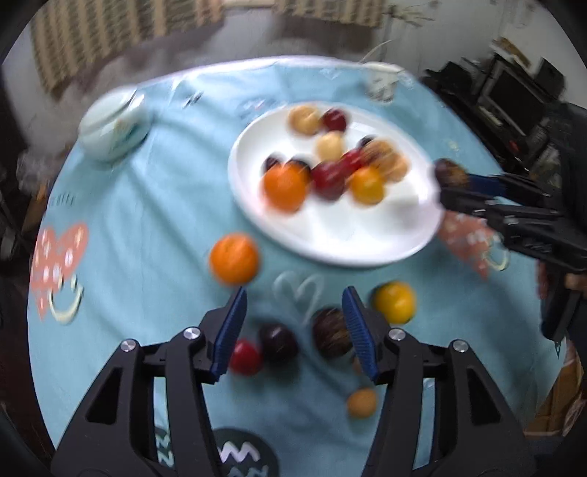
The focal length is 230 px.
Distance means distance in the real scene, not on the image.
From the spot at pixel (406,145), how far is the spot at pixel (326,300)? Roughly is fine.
244 millimeters.

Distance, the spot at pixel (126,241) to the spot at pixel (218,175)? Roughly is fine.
134 millimeters.

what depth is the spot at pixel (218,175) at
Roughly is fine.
252 millimeters.

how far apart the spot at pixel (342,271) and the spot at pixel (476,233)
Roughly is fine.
222 millimeters.

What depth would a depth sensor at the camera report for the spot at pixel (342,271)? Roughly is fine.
207 millimeters.

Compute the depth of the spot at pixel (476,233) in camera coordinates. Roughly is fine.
246 millimeters.

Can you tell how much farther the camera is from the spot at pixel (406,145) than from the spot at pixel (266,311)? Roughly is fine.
94 millimeters.

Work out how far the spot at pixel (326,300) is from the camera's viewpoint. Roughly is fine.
193 millimeters.

